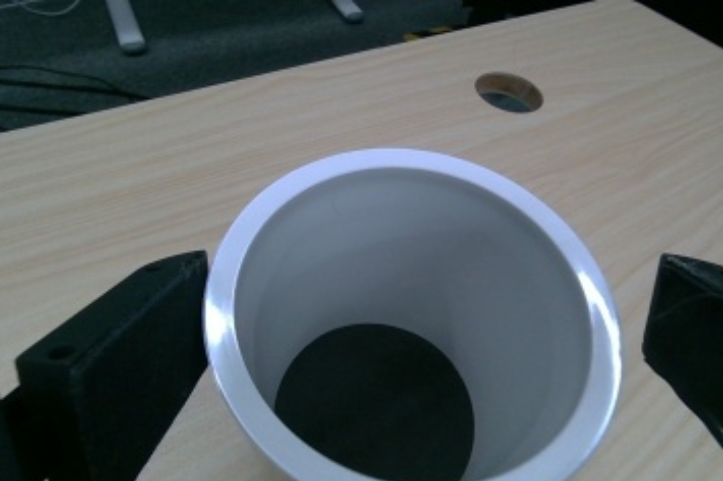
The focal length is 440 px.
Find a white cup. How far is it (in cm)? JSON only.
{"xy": [394, 237], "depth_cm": 11.7}
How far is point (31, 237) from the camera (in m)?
0.20
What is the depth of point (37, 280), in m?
0.19
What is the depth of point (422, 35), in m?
1.65
